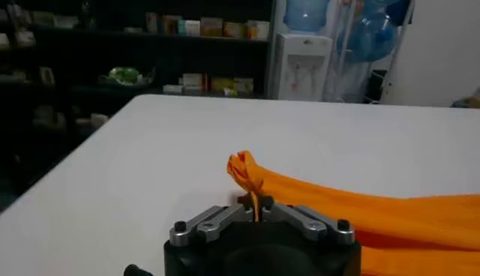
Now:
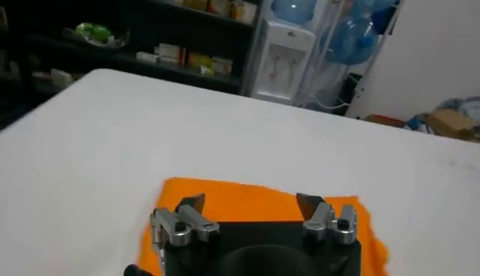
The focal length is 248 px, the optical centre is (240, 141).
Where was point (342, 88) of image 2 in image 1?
[368, 87]
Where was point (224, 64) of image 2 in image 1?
[245, 83]
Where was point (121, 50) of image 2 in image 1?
[150, 86]
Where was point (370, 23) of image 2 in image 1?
[387, 16]
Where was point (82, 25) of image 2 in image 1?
[114, 69]
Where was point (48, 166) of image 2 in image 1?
[115, 177]
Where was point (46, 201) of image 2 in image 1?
[120, 205]
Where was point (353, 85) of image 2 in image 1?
[379, 82]
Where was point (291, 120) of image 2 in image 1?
[328, 114]
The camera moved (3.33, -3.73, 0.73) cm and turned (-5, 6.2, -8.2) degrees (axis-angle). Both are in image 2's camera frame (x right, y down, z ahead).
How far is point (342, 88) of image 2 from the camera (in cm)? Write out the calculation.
Same point in image 1: (368, 87)
Lens distortion: small
Without the rotation = (368, 87) rotated by (5, -6.2, 8.2) degrees = (345, 84)
Shift in y = 84 - 88 = -4 px, too small to triangulate
Depth by eye: about 194.6 cm
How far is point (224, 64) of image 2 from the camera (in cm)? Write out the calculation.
Same point in image 1: (245, 83)
Lens distortion: small
Without the rotation = (245, 83) rotated by (5, -6.2, 8.2) degrees = (228, 59)
Shift in y = 59 - 64 = -5 px, too small to triangulate
Depth by eye: about 176.3 cm
